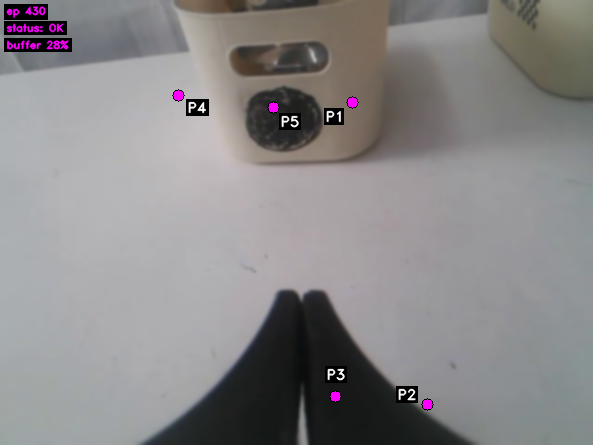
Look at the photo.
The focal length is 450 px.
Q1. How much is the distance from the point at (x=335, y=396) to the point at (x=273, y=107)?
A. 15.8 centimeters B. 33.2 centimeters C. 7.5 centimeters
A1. B.

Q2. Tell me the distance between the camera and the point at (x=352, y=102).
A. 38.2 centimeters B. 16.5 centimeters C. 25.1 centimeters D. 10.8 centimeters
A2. A.

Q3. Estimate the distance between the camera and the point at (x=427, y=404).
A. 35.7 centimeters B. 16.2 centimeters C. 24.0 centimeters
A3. C.

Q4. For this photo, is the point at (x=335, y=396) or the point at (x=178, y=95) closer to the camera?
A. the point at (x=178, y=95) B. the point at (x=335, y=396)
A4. B.

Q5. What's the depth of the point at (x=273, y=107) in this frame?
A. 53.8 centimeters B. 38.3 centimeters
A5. B.

